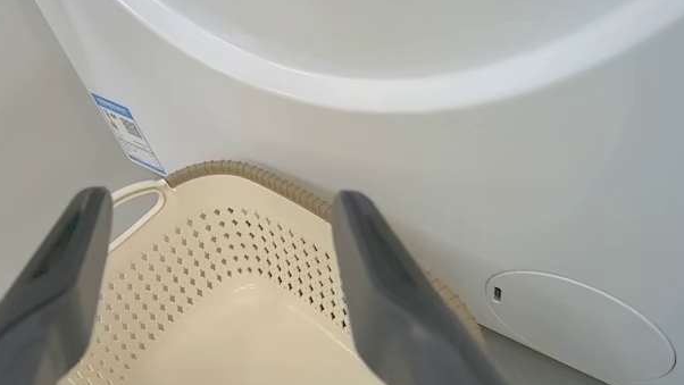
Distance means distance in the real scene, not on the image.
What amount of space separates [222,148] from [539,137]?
266mm

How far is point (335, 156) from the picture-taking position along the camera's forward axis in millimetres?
384

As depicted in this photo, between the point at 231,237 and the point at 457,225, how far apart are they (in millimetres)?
208

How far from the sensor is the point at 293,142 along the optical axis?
1.311ft

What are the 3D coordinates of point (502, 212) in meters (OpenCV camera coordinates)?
(0.087, 0.010, 0.340)

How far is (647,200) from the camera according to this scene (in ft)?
0.92

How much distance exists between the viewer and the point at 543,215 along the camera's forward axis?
0.32m

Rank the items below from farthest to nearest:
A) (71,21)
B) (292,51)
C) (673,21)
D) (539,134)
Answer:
(71,21), (292,51), (539,134), (673,21)

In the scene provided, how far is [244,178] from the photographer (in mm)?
437

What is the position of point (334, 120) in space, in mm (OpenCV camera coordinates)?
(-4, -45, 355)

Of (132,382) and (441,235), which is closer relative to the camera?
(441,235)

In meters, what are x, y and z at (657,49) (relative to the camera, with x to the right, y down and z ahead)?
(0.111, -0.052, 0.221)

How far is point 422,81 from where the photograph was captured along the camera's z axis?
309 millimetres

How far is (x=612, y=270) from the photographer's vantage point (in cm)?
33.1

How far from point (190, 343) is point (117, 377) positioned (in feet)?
0.23

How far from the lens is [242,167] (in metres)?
0.43

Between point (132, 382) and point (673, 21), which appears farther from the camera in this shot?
point (132, 382)

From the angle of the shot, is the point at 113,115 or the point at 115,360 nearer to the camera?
the point at 115,360

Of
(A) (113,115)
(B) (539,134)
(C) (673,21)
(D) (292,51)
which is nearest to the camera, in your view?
(C) (673,21)

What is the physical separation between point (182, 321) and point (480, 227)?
0.28m

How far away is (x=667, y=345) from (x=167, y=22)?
14.28 inches

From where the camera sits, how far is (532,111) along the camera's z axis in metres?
0.27

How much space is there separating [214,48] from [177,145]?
16.5cm
